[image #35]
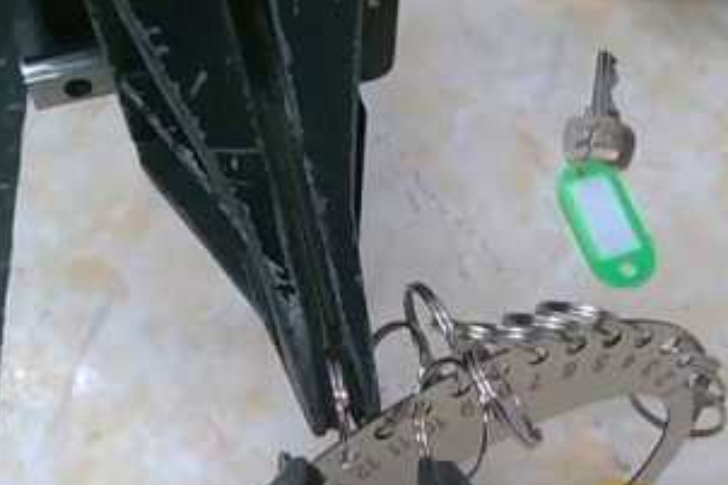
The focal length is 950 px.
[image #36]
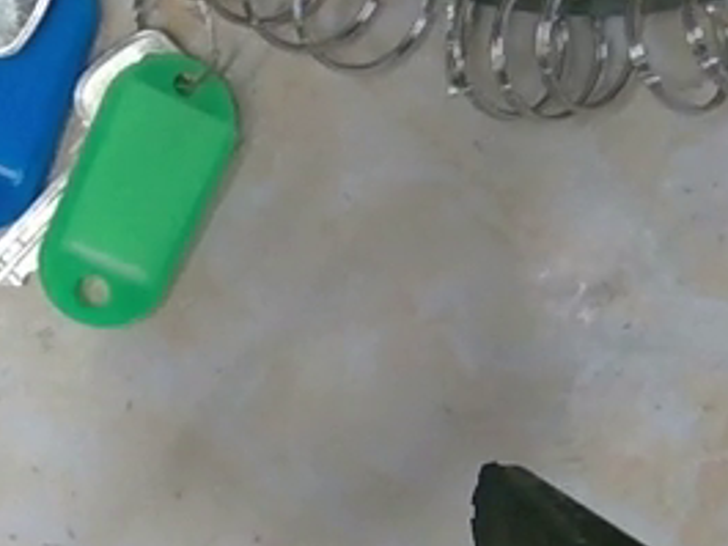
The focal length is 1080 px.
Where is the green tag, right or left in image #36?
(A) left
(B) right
A
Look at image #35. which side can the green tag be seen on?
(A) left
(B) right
B
